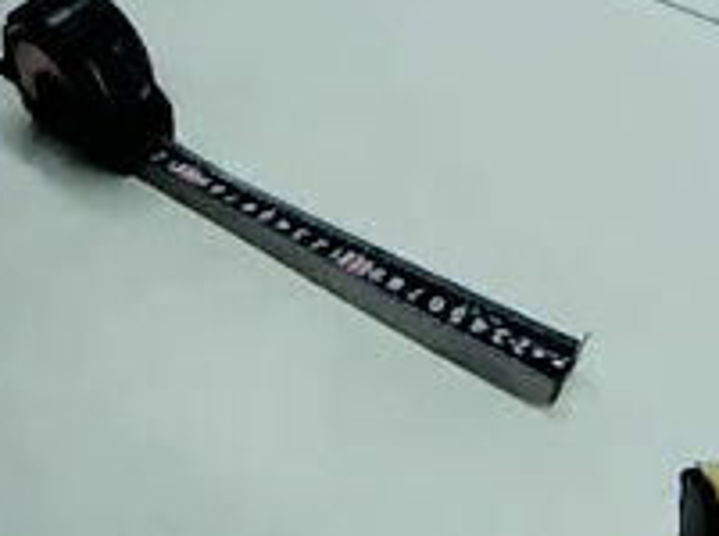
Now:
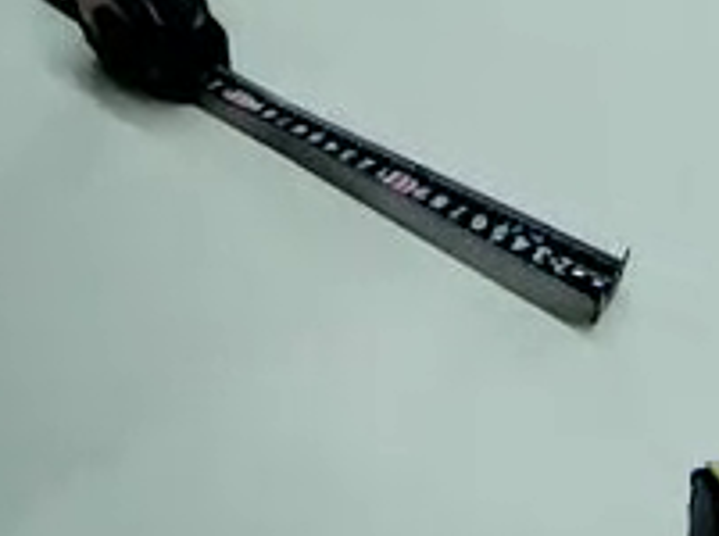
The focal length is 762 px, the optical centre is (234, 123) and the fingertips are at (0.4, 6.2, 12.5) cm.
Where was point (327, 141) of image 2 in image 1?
[278, 219]
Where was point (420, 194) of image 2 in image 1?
[375, 276]
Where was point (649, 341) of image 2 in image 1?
[606, 415]
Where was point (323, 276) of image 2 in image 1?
[276, 353]
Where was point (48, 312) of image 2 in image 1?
out of view
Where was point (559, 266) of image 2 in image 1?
[518, 347]
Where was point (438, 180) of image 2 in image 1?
[394, 262]
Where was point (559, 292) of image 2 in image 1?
[517, 372]
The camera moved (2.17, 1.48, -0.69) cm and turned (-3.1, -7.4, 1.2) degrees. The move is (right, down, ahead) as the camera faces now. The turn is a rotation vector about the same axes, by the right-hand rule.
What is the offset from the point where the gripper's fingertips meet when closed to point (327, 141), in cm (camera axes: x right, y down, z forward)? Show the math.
In image 1: (278, 219)
Lens distortion: small
Corrected for the turn = (278, 219) rotated by (3.1, 7.4, -1.2) degrees = (379, 177)
Disparity in x = 379 - 327 = 52 px
Pixels from centre = 379 - 234 = 145 px
Depth = (focal length × move right - pixels from centre × move ahead) / disparity = (762 × 2.17 - 145 × (-0.69)) / 52 = (1653.54 - (-100.05)) / 52 = 1753.59 / 52 = 33.7 cm
Right of the camera = (x - centre x) × depth / focal length = (327 - 234) × 33.7 / 762 = 4.1 cm
Down from the camera = (y - centre y) × depth / focal length = (141 - 123) × 33.7 / 762 = 0.8 cm
Offset = (right, down, depth) - fingertips = (4.1, 0.8, 33.7) - (0.4, 6.2, 12.5) = (3.7, -5.4, 21.2) cm
Between the fingers? no
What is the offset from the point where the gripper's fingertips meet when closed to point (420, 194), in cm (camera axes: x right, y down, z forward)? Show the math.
In image 1: (375, 276)
Lens distortion: small
Corrected for the turn = (375, 276) rotated by (3.1, 7.4, -1.2) degrees = (481, 234)
Disparity in x = 481 - 420 = 61 px
Pixels from centre = 481 - 234 = 247 px
Depth = (focal length × move right - pixels from centre × move ahead) / disparity = (762 × 2.17 - 247 × (-0.69)) / 61 = (1653.54 - (-170.43)) / 61 = 1823.97 / 61 = 29.9 cm
Right of the camera ≈ 7.4 cm
Down from the camera ≈ 2.9 cm
Offset = (right, down, depth) - fingertips = (7.4, 2.9, 29.9) - (0.4, 6.2, 12.5) = (7.0, -3.3, 17.4) cm
Between the fingers? no
